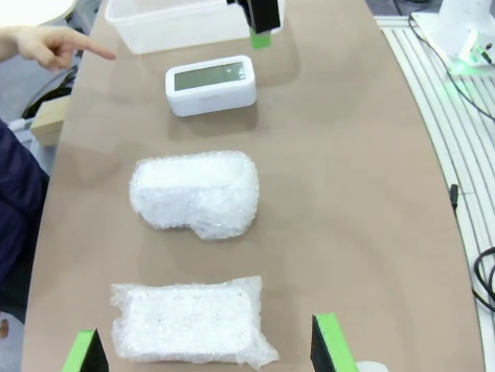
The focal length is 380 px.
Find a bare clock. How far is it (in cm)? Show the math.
Pixel: (211, 82)
Edge pixels: (165, 93), (254, 79)
Size in the image = sqrt((254 - 165)**2 + (93 - 79)**2) = 90 px
Actual size ~ 13.6 cm
Depth = focal length * actual size / size in the image = 380 * 13.6 / 90 = 57.4 cm
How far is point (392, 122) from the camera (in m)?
0.51
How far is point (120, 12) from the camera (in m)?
0.64
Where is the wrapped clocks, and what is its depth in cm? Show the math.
Pixel: (192, 322)
Edge pixels: (112, 330), (259, 322)
Size in the image = sqrt((259 - 112)**2 + (330 - 322)**2) = 147 px
Actual size ~ 16.2 cm
Depth = focal length * actual size / size in the image = 380 * 16.2 / 147 = 41.9 cm
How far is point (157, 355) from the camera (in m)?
0.39
